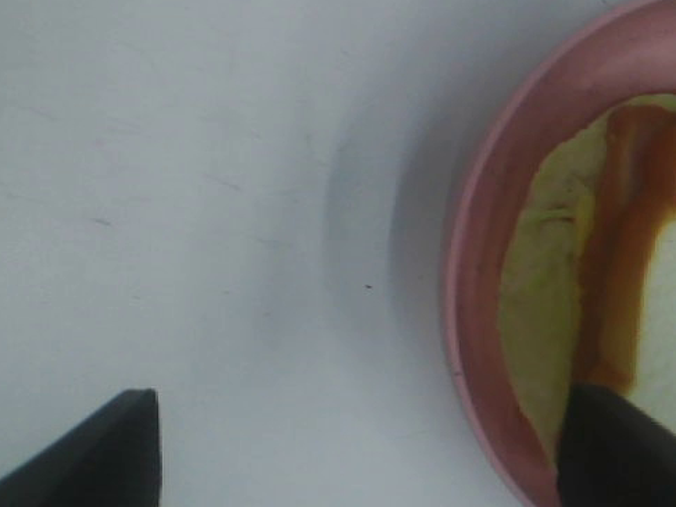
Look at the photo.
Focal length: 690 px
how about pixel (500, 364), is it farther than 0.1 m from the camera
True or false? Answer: true
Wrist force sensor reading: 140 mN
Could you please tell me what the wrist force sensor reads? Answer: It reads 140 mN.
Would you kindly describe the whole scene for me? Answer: A pale, mostly bare surface with a few faint marks fills the left and middle of the view. On the right, partly cut off by the edge, is a pink dish containing something yellowish and white with orange-brown strips. Two dark, blurry shapes, probably the gripper's fingers, sit in the bottom corners.
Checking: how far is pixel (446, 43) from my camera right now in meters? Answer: 0.253 m
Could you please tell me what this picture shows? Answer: It shows part of a round pink dish holding something pale yellow and white with orange-brown strips, resting on a plain whitish surface.
